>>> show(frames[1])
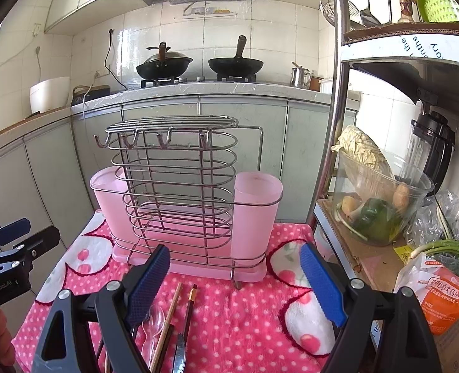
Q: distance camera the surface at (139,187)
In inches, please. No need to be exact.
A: 39 inches
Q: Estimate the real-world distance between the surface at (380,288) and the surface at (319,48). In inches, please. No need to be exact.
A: 59 inches
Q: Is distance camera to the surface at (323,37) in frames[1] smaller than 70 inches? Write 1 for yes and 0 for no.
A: 1
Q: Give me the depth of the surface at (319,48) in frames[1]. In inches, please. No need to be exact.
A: 41 inches
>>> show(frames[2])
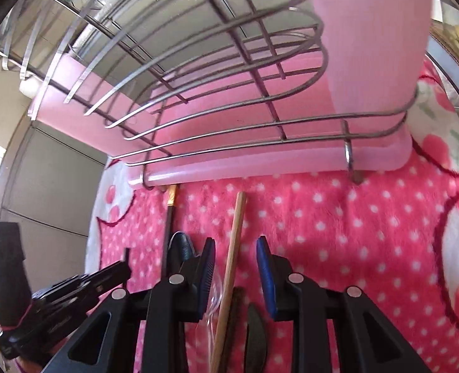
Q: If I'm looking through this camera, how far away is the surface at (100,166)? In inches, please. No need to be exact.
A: 31 inches
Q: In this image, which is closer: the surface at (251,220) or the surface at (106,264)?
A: The surface at (251,220)
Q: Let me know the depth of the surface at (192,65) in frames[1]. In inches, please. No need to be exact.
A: 46 inches
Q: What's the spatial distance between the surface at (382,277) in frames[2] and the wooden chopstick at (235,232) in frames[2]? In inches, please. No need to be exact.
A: 5 inches
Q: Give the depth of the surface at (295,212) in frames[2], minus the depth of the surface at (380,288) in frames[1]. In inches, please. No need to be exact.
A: -3 inches
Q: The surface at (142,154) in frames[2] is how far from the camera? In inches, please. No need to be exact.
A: 7 inches
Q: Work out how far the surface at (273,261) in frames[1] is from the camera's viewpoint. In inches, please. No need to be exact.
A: 13 inches
